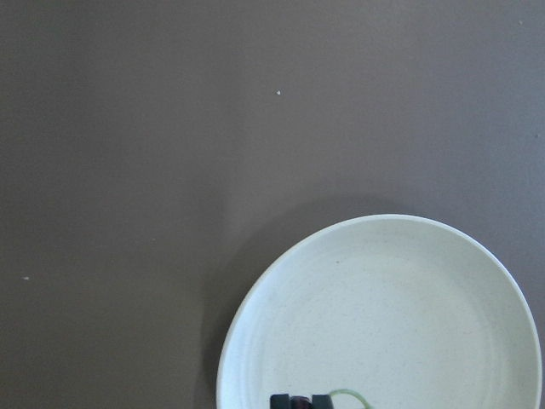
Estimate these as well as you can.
A string stretched from the surface at [526, 382] to the surface at [246, 360] would measure nineteen centimetres.
The z-distance from the camera to the surface at [53, 14] is twenty-five centimetres.
The distance between the lens and the surface at [526, 382] is twenty-six centimetres.
